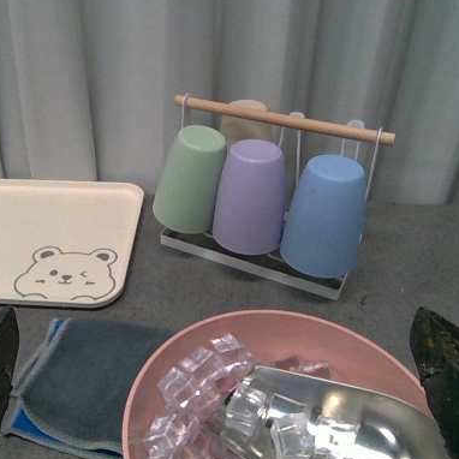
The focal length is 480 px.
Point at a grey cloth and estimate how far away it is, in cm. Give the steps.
Location: (72, 388)
Edge pixels: (61, 450), (106, 320)
Size in pixels = sqrt((106 - 61)**2 + (450 - 320)**2) = 138 px
Physical size ~ 12.6 cm
Distance = focal length * physical size / size in pixels = 480 * 12.6 / 138 = 43.8 cm
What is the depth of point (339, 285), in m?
0.525
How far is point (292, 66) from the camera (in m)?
0.640
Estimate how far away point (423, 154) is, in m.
0.694
